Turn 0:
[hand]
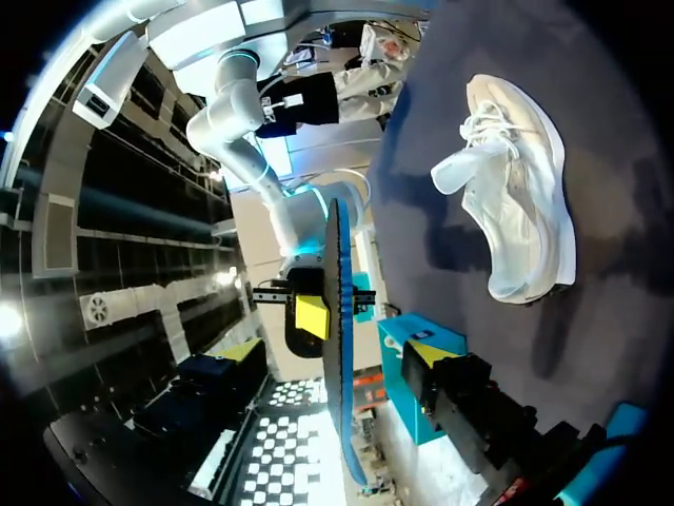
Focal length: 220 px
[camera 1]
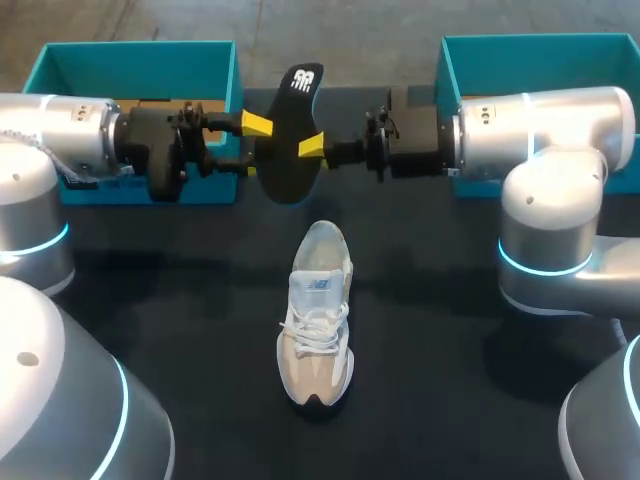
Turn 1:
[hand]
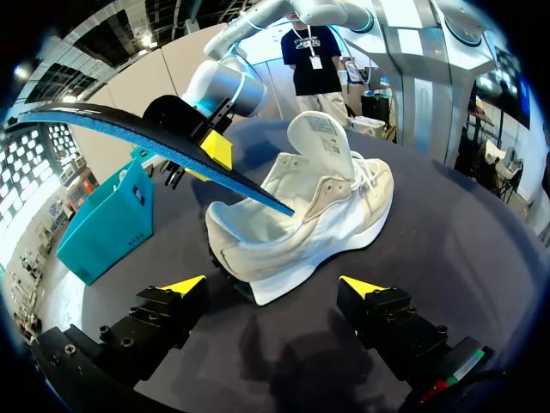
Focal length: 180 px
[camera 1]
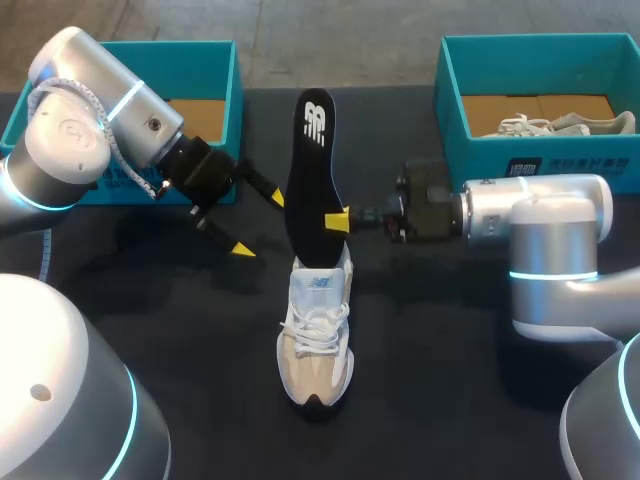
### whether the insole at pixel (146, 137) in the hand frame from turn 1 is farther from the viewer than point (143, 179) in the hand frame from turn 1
no

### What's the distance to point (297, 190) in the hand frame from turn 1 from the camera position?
0.23 metres

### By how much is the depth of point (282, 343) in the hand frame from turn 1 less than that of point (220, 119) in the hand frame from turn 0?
0.22 metres

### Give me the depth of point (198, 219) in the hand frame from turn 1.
0.35 metres

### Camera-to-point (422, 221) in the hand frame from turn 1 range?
0.21 metres

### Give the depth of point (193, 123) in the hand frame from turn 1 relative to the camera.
0.19 metres

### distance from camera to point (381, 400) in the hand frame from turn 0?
3.79 metres

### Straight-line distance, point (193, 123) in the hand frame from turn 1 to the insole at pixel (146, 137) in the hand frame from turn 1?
0.16 metres

